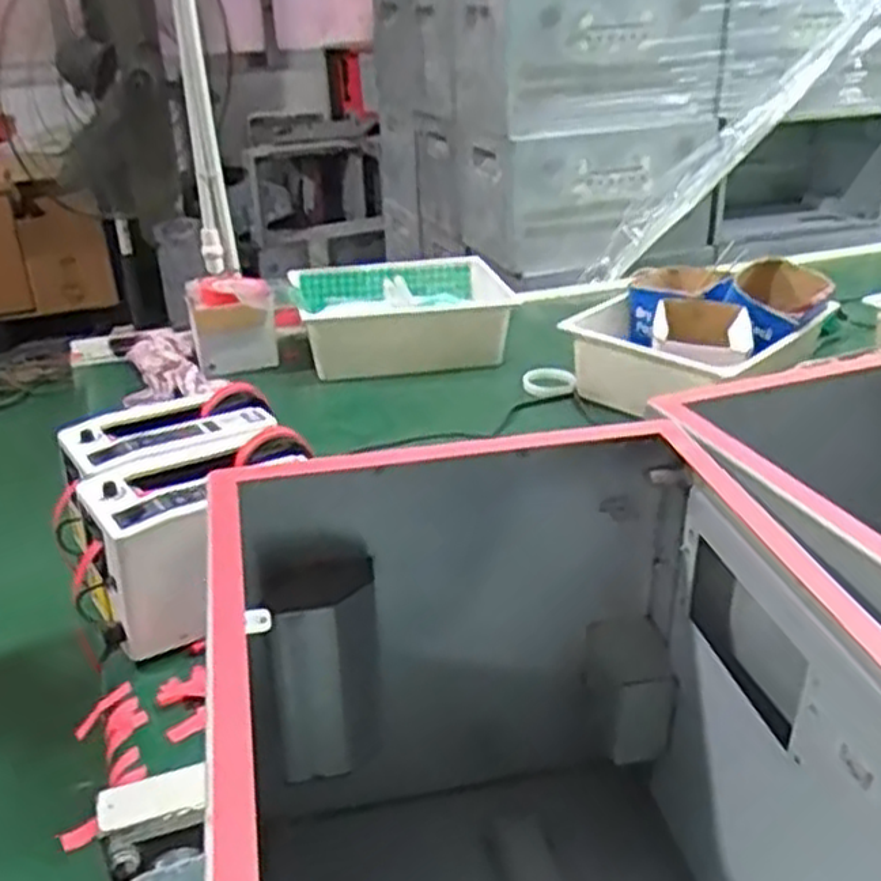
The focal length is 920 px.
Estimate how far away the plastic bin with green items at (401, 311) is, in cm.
164.2
